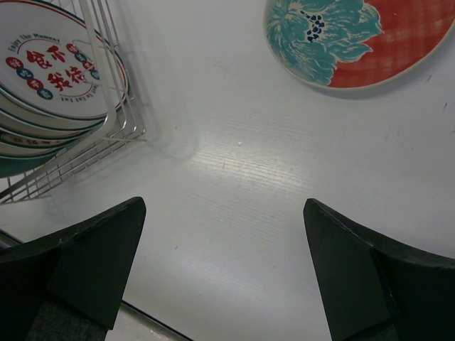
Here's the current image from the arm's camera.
Question: which way does the top floral plate seen at x=346, y=44 need to move to get to the dish rack seen at x=122, y=128? left or right?
(A) right (B) left
Answer: (B) left

Question: To get the top floral plate seen at x=346, y=44 to the dish rack seen at x=122, y=128, which way does it have to go in the frame: down or up?
(A) up (B) down
Answer: (B) down

